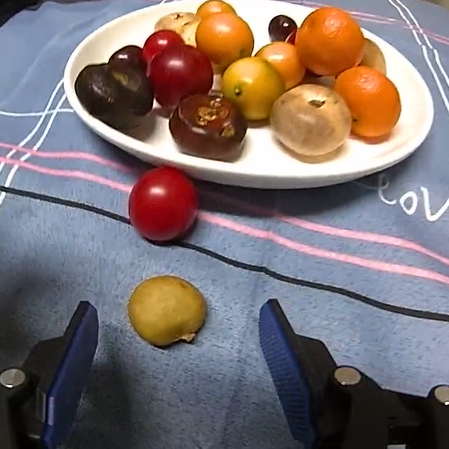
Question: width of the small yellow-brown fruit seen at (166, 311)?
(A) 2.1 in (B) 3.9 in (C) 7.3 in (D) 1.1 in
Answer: (D)

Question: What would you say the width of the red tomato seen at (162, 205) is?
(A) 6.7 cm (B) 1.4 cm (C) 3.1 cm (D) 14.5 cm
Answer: (C)

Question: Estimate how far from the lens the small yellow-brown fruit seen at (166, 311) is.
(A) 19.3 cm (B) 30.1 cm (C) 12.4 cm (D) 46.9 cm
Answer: (C)

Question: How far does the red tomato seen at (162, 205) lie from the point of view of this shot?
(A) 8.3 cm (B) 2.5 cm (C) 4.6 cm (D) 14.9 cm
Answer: (D)

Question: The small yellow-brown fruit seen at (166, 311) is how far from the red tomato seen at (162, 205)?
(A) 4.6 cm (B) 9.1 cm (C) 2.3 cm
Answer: (A)

